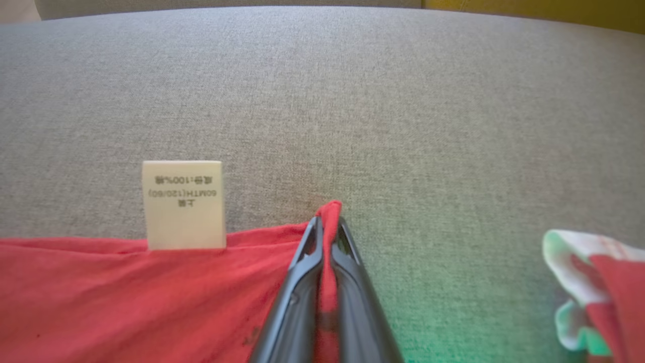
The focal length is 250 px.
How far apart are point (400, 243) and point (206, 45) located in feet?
0.57

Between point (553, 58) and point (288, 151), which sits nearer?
point (288, 151)

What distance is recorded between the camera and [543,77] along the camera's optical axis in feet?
0.45

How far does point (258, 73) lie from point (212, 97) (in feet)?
0.10

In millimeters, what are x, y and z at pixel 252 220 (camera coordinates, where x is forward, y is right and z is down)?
(102, -29, 8)

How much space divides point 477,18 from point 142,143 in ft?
0.76

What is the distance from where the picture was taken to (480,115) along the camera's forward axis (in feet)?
0.40

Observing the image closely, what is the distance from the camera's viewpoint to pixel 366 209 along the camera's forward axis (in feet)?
0.33

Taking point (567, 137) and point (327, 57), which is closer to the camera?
point (567, 137)

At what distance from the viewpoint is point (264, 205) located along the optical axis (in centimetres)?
10.4

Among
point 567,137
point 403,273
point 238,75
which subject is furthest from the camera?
point 238,75

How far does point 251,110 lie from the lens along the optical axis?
5.09 inches

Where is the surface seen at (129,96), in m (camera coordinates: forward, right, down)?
(0.141, -0.113, -0.061)

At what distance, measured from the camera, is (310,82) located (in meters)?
0.14

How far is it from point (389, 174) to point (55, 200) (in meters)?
0.15

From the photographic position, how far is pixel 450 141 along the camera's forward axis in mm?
115

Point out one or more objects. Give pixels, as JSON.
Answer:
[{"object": "white care label", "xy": [184, 204]}]

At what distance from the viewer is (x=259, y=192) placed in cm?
10.7
